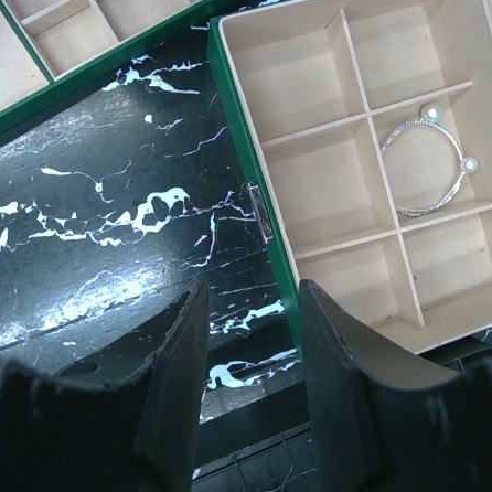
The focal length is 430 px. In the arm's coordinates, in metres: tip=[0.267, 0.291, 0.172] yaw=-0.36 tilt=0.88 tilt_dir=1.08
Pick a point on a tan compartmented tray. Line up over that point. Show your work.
Tan compartmented tray: pixel (335, 67)
Spot straight below the gripper: (221, 259)
Error right in the image ≈ 0.082 m
Error up in the image ≈ 0.136 m
Image right, in the arm's axes = (cos(yaw), sin(yaw)) = (cos(-0.36), sin(-0.36)) = (0.936, -0.352)
Image up, in the arm's axes = (-sin(yaw), cos(yaw)) = (0.352, 0.936)
Move = error right × image right + error up × image up = 0.082 × (0.936, -0.352) + 0.136 × (0.352, 0.936) = (0.125, 0.098) m
Goal = tip + move = (0.267, 0.291) + (0.125, 0.098) = (0.392, 0.389) m
Length of the move = √(0.125² + 0.098²) = 0.159 m
Already lined up (within 0.02 m)? 0.159 ≥ 0.02, so no
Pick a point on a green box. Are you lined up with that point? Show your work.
Green box: pixel (7, 40)
Spot straight below the gripper: (221, 259)
Error right in the image ≈ -0.138 m
Error up in the image ≈ 0.146 m
Image right, in the arm's axes = (cos(yaw), sin(yaw)) = (cos(-0.36), sin(-0.36)) = (0.936, -0.352)
Image up, in the arm's axes = (-sin(yaw), cos(yaw)) = (0.352, 0.936)
Move = error right × image right + error up × image up = -0.138 × (0.936, -0.352) + 0.146 × (0.352, 0.936) = (-0.078, 0.185) m
Goal = tip + move = (0.267, 0.291) + (-0.078, 0.185) = (0.189, 0.476) m
Length of the move = √((-0.078)² + 0.185²) = 0.201 m
Lined up (within 0.02 m)? 0.201 ≥ 0.02, so no
